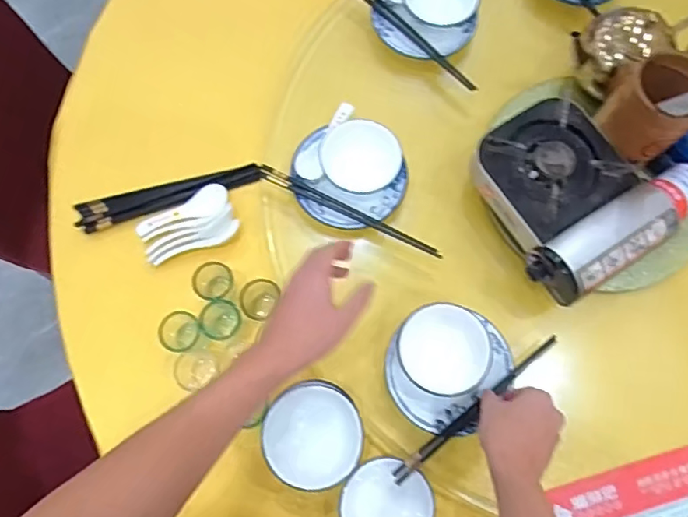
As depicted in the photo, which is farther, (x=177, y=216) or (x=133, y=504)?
(x=177, y=216)

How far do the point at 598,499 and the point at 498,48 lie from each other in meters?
0.654

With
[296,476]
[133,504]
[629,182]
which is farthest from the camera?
[629,182]

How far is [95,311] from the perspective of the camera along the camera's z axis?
2.412 feet

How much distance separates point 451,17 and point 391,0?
97 mm

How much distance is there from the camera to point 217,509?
65.4 cm

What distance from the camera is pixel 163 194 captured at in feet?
2.589

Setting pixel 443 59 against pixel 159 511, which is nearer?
pixel 159 511

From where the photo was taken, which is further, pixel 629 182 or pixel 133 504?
pixel 629 182

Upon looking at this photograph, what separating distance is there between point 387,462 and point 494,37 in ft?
2.096

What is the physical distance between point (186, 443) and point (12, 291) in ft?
4.671

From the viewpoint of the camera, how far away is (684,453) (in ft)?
2.355

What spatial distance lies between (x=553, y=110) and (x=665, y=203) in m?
0.184

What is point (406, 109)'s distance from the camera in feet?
2.767

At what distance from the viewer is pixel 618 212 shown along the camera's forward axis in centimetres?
67.2

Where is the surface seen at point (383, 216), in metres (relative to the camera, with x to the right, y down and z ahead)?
(0.055, -0.059, 0.751)

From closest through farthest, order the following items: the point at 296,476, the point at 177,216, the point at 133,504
the point at 133,504 < the point at 296,476 < the point at 177,216

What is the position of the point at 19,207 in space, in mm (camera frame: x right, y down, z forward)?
(-639, -100, 1059)

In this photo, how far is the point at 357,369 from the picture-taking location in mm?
727

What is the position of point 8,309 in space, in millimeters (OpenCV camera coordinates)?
(-973, 148, 1556)

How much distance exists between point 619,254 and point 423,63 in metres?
0.426

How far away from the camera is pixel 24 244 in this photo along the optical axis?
1072mm

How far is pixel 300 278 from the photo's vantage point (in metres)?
0.544
